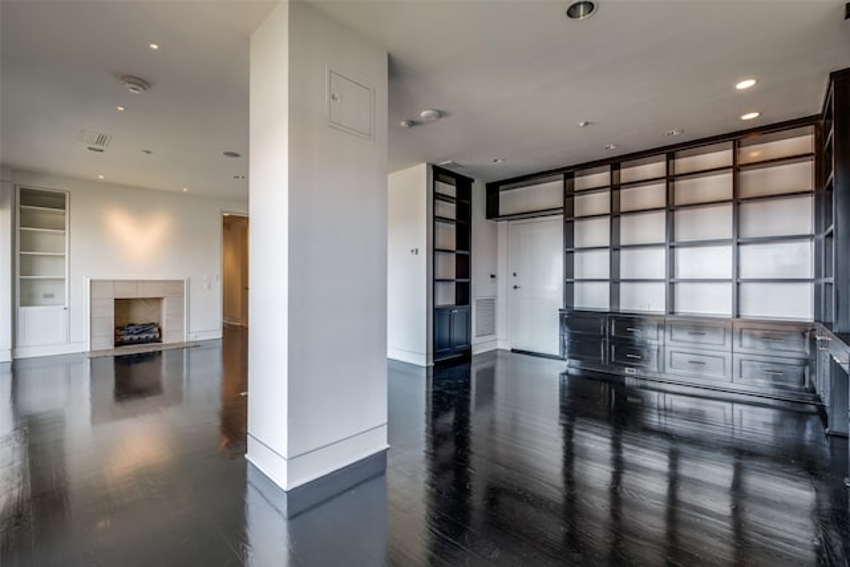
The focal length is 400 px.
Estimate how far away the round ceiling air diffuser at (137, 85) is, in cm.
310.4
